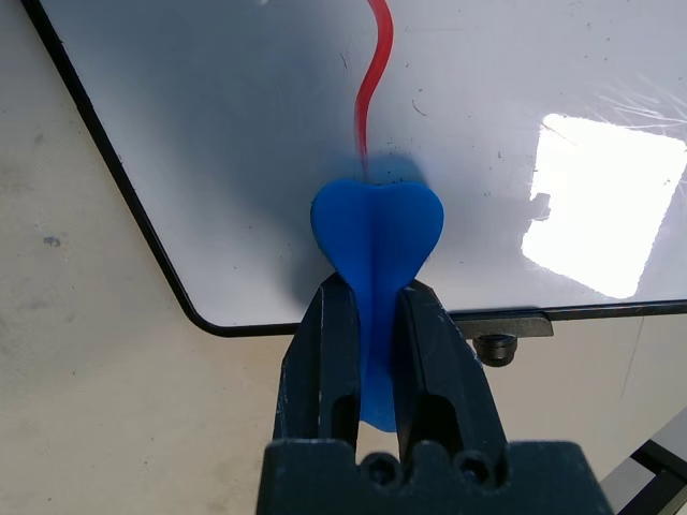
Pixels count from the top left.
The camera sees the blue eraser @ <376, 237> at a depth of 0.109 meters.
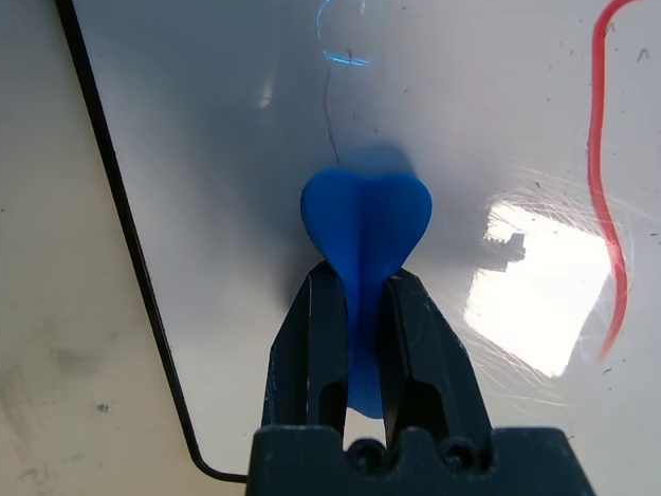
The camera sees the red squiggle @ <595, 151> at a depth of 0.122 meters.
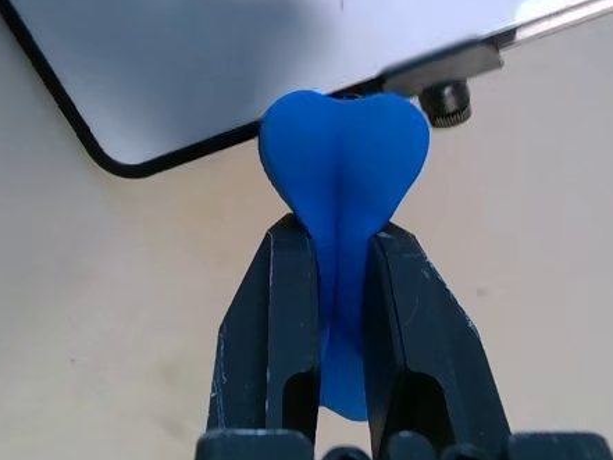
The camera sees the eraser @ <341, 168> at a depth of 0.109 meters.
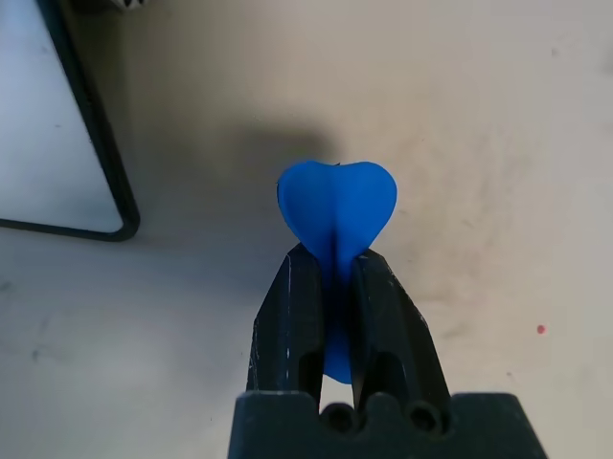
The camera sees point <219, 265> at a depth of 0.160 meters.
